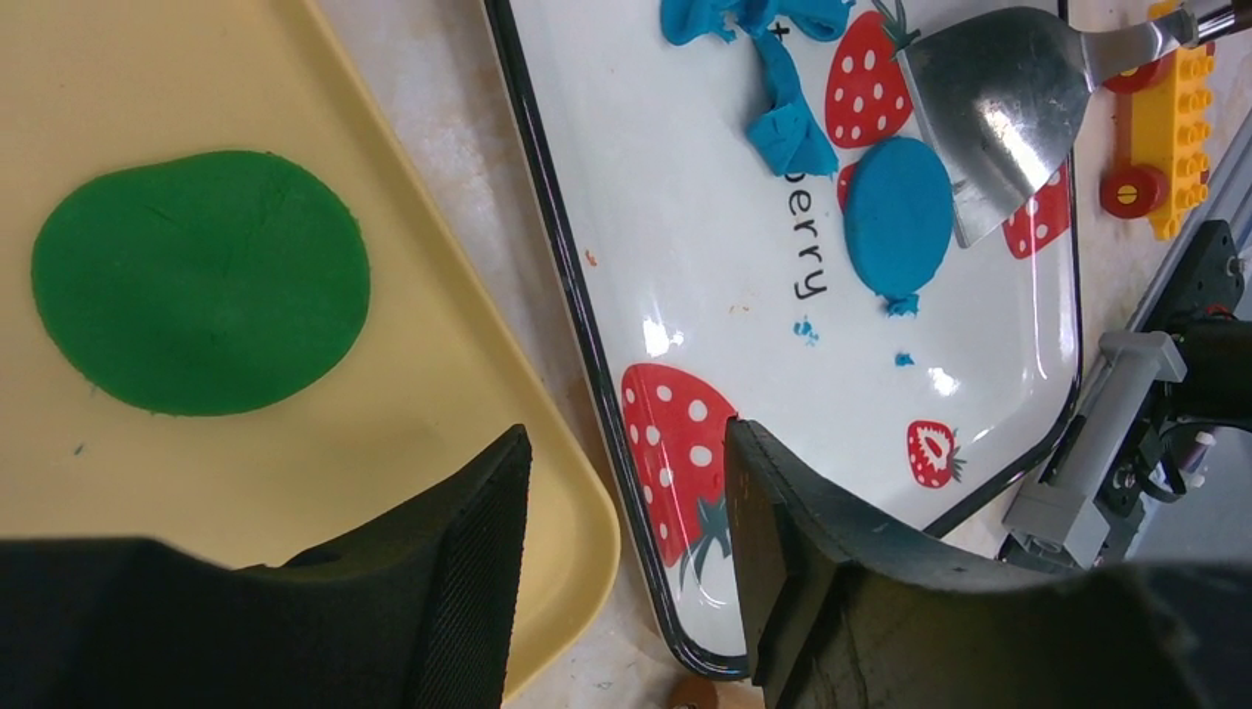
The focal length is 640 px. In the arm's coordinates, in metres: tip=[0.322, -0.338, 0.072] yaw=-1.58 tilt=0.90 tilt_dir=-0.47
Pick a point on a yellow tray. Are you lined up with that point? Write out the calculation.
Yellow tray: at (158, 80)
Spot straight below the gripper: (566, 409)
Error right in the picture ≈ -0.094 m
Error up in the picture ≈ 0.079 m
Picture right, in the arm's axes = (cos(yaw), sin(yaw)) = (cos(-1.58), sin(-1.58)) = (-0.009, -1.000)
Picture up, in the arm's axes = (-sin(yaw), cos(yaw)) = (1.000, -0.009)
Move = error right × picture right + error up × picture up = -0.094 × (-0.009, -1.000) + 0.079 × (1.000, -0.009) = (0.080, 0.093) m
Goal = tip + move = (0.322, -0.338) + (0.080, 0.093) = (0.402, -0.245) m
Distance to move = √(0.080² + 0.093²) = 0.123 m
Lined up (within 0.02 m)? 0.123 ≥ 0.02, so no
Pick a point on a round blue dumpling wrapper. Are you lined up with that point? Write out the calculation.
Round blue dumpling wrapper: at (898, 214)
Spot straight below the gripper: (566, 409)
Error right in the picture ≈ 0.147 m
Error up in the picture ≈ 0.065 m
Picture right, in the arm's axes = (cos(yaw), sin(yaw)) = (cos(-1.58), sin(-1.58)) = (-0.009, -1.000)
Picture up, in the arm's axes = (-sin(yaw), cos(yaw)) = (1.000, -0.009)
Move = error right × picture right + error up × picture up = 0.147 × (-0.009, -1.000) + 0.065 × (1.000, -0.009) = (0.064, -0.148) m
Goal = tip + move = (0.322, -0.338) + (0.064, -0.148) = (0.386, -0.486) m
Distance to move = √(0.064² + (-0.148)²) = 0.161 m
Lined up (within 0.02 m)? 0.161 ≥ 0.02, so no
